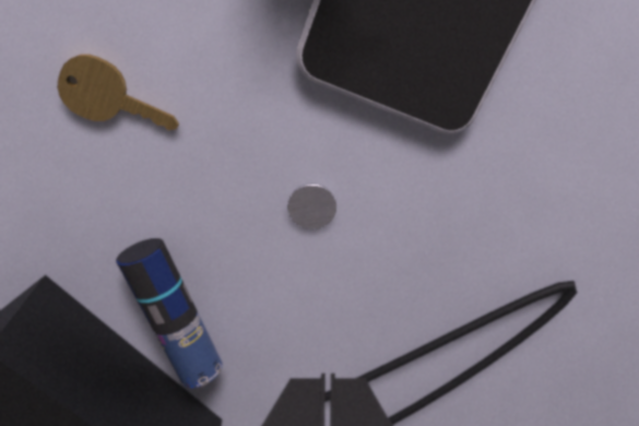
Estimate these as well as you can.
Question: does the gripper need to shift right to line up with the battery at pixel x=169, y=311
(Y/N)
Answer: N.

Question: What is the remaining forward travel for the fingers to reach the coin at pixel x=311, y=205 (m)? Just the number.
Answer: 0.143

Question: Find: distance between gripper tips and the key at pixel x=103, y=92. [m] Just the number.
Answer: 0.165

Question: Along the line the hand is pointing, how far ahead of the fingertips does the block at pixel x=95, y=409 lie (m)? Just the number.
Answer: 0.099

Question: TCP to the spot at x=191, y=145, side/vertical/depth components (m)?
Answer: 0.057 to the left / 0.007 up / 0.143 forward

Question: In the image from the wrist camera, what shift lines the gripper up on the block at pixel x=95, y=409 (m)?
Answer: 0.098 to the left / 0.092 down

